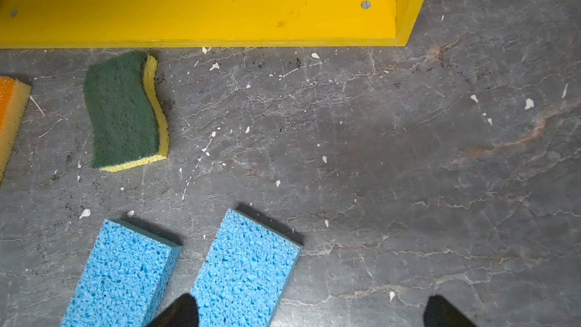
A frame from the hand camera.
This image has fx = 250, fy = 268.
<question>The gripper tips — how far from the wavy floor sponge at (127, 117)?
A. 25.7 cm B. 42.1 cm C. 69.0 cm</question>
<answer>A.</answer>
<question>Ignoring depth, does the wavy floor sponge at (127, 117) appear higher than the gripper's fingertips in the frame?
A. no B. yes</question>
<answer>B.</answer>
